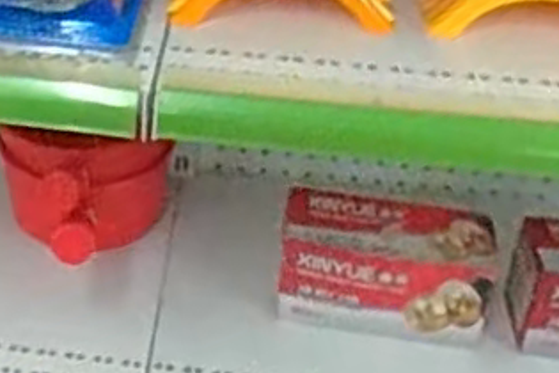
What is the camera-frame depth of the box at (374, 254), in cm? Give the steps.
Edge pixels: (281, 251), (496, 281)
True size across the line of sight ≈ 20.5 cm
Size in the image = √((496 − 281)² + (281 − 251)²) = 217 px
Focal length ≈ 990 px
Distance from the camera = focal length × true size / size in the image = 990 × 20.5 / 217 = 93.5 cm
